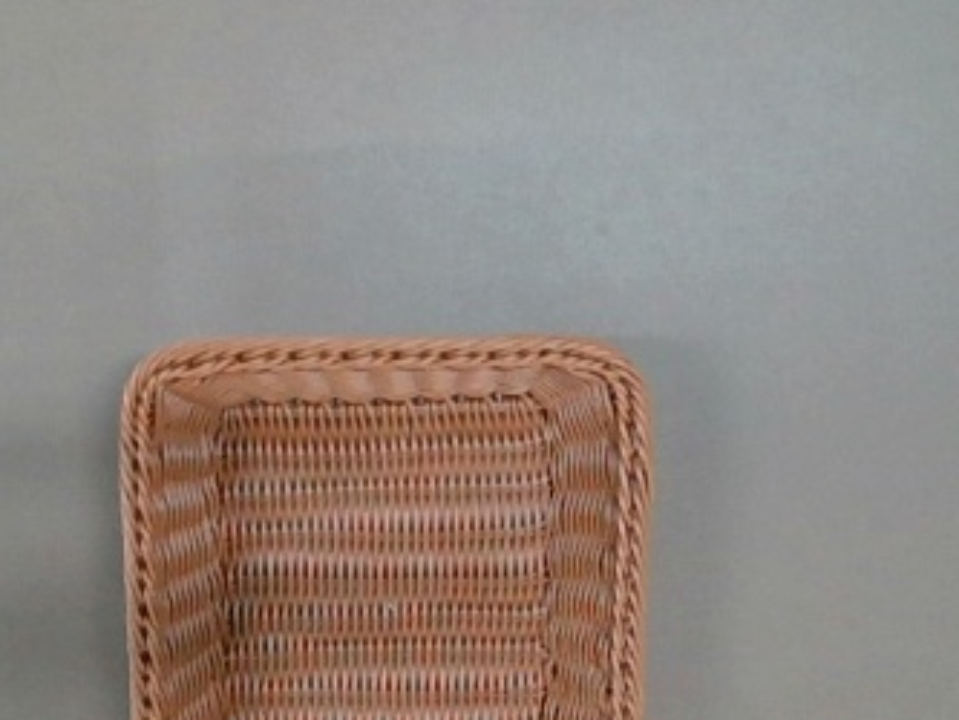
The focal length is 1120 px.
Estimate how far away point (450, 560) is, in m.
0.567
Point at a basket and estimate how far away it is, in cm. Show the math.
Position in the image: (384, 534)
Endpoints: (135, 683), (636, 678)
Size in pixels = sqrt((636 - 135)**2 + (683 - 678)**2) = 501 px
Actual size ~ 23.5 cm
Distance = focal length * actual size / size in pixels = 1120 * 23.5 / 501 = 52.5 cm
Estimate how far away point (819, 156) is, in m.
0.550
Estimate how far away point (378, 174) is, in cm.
54.7
